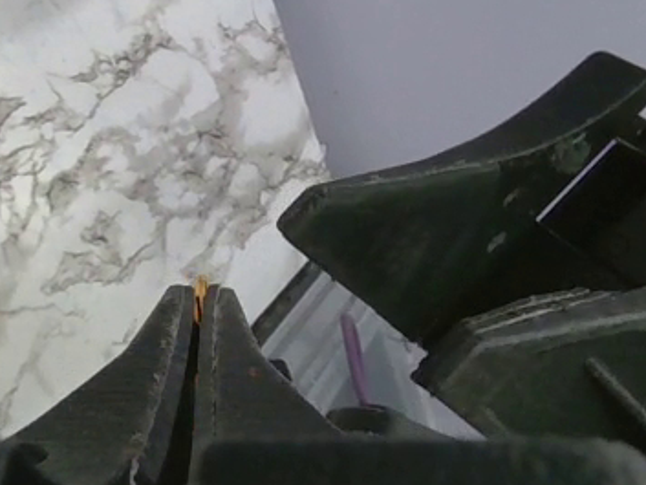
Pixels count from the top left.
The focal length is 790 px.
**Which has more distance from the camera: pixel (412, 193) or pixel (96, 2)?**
Pixel (96, 2) is the more distant one.

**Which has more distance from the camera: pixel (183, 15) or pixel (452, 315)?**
Pixel (183, 15) is the more distant one.

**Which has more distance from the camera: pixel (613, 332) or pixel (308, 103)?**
Pixel (308, 103) is the more distant one.

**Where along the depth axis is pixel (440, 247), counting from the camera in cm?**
Looks like 20.6 cm.

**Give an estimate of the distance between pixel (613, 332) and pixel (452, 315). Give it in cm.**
roughly 7.5 cm

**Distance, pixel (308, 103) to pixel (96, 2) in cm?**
approx 28.1 cm

